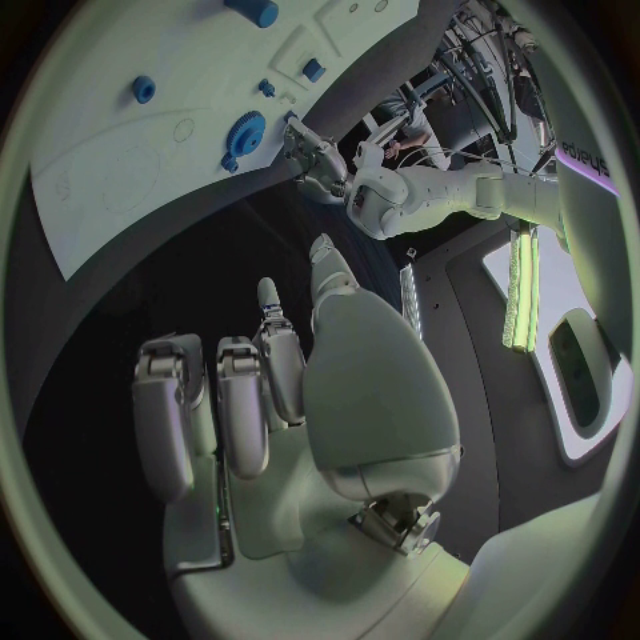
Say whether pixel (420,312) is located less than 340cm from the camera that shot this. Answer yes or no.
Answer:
Yes
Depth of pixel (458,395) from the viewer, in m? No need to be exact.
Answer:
~1.17m
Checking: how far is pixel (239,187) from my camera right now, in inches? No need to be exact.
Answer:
~13in
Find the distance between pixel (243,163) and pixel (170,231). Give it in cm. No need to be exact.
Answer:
~15cm
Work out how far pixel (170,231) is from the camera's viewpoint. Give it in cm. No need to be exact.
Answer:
~22cm
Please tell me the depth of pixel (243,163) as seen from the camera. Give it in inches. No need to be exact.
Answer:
~10in
